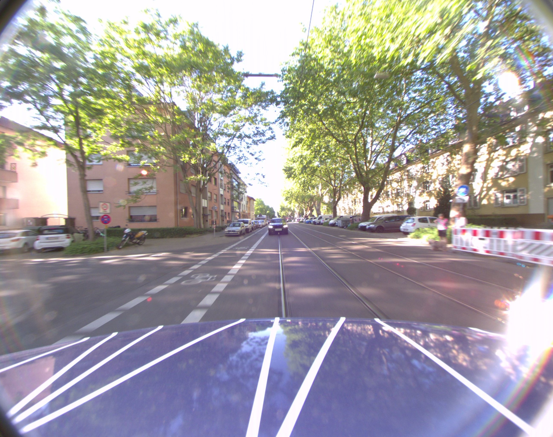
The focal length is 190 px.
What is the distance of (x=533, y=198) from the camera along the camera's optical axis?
17117 millimetres

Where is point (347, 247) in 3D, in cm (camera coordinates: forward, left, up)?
(1020, -368, -143)

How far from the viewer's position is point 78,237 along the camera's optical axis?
1338cm

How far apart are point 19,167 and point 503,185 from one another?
167ft

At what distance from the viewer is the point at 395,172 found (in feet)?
122

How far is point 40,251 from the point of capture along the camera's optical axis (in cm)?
1172

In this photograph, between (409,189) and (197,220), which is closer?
(197,220)

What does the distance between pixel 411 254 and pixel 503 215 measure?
2087 cm

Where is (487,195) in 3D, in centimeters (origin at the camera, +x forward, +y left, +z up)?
(2111, -2279, 268)

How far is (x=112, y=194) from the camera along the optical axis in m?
19.8

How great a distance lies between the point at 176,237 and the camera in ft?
56.2

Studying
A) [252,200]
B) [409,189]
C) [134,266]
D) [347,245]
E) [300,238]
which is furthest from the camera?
[252,200]

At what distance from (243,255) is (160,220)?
52.4ft

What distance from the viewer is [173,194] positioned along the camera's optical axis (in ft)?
65.0

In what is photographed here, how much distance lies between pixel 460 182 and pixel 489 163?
50.7 ft

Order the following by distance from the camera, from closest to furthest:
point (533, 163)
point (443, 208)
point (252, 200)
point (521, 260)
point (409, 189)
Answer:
1. point (521, 260)
2. point (533, 163)
3. point (443, 208)
4. point (409, 189)
5. point (252, 200)

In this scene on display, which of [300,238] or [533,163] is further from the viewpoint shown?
[533,163]

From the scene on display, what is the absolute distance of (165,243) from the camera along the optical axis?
47.6 ft

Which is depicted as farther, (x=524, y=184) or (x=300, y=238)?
(x=524, y=184)

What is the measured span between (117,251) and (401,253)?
15410 millimetres

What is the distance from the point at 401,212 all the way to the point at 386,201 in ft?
17.9

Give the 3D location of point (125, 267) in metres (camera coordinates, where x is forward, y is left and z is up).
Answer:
(7.46, 5.84, -1.78)

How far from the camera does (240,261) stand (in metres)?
7.89
